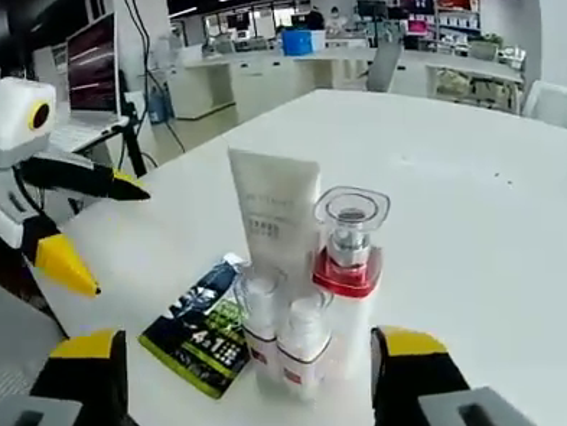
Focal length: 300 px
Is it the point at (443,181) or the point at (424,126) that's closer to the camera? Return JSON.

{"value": "point at (443,181)"}

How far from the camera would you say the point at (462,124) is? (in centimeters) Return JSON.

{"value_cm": 71.0}

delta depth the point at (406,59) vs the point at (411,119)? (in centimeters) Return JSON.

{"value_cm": 120.4}

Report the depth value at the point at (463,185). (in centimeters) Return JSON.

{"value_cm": 45.8}

